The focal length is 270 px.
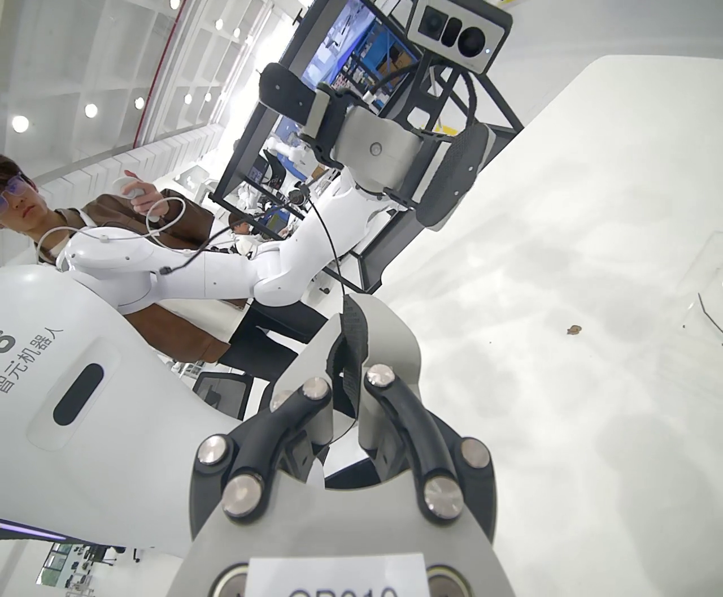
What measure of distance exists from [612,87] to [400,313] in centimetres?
49.0

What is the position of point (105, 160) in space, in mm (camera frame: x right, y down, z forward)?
(-3155, -1758, 3361)

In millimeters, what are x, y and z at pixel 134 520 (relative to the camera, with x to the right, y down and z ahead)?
(-247, 255, 297)

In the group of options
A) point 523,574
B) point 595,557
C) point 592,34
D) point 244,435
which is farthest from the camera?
point 592,34

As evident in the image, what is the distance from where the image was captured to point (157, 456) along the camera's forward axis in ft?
1.042

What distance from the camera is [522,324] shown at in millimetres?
335

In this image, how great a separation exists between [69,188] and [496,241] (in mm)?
4431

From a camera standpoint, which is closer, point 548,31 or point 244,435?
point 244,435

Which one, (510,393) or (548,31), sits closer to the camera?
(510,393)

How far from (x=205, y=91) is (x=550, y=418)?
5855 millimetres

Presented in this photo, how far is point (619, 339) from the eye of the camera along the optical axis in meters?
0.246

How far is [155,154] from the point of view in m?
3.845

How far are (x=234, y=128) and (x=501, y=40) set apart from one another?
18.912 ft

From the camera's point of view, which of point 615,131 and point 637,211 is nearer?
point 637,211

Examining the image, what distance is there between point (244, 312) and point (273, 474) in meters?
0.891

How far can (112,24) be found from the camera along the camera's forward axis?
2357 millimetres

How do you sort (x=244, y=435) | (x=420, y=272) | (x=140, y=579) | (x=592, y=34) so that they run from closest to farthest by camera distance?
(x=244, y=435) → (x=420, y=272) → (x=592, y=34) → (x=140, y=579)

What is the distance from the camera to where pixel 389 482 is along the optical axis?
0.063 meters

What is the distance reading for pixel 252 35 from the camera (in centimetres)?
399.2

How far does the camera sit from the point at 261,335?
0.975m

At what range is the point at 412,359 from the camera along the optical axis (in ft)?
0.328

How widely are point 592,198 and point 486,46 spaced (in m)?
0.272

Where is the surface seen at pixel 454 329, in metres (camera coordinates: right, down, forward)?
(0.158, 0.052, 0.419)
